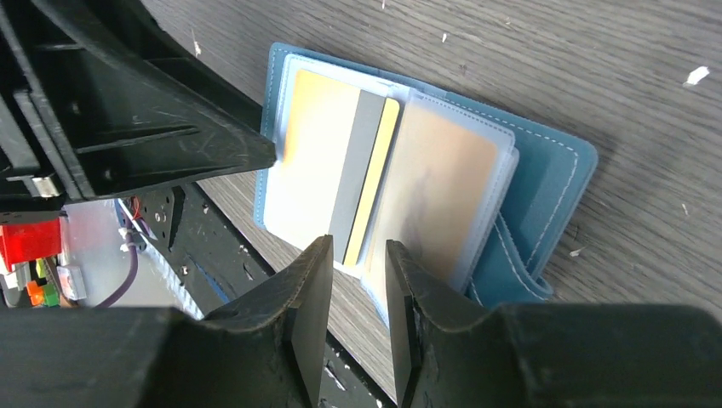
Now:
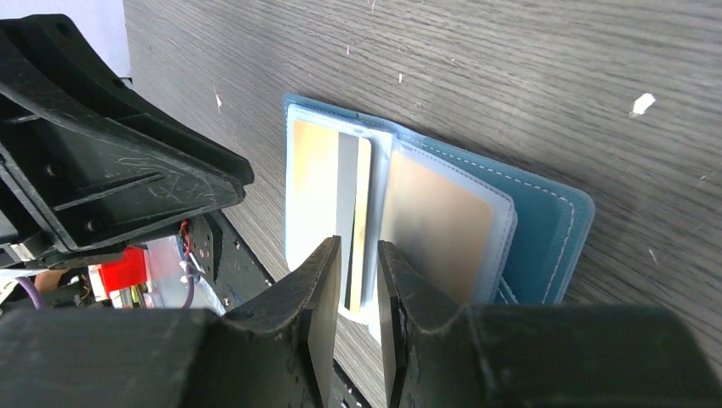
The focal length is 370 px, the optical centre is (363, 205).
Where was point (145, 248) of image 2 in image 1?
[63, 215]
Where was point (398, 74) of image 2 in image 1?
[441, 33]
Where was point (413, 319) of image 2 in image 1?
on the gripper
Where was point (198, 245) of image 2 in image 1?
[152, 208]
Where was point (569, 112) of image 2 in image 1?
[623, 80]
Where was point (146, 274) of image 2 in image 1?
[62, 245]
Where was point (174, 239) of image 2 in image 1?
[111, 203]
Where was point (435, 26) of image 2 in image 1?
out of view
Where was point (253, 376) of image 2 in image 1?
on the gripper
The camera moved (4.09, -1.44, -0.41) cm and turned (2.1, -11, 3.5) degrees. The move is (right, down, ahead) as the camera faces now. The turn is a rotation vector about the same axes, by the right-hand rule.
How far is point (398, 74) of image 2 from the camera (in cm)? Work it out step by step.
Same point in image 1: (441, 33)
Lens distortion: small
Corrected for the turn = (441, 33) rotated by (-2.1, 11, -3.5) degrees = (506, 33)
Parallax in x = 506 - 398 = 108 px
Pixels from centre = 506 - 363 = 143 px
Depth = (focal length × move right - pixels from centre × move ahead) / parallax = (370 × 4.09 - 143 × (-0.41)) / 108 = (1513.3 - (-58.63)) / 108 = 1571.93 / 108 = 14.6 cm
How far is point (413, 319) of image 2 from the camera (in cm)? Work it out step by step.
Same point in image 1: it moves with the camera, so can't triangulate
Depth by eye ≈ 6.8 cm
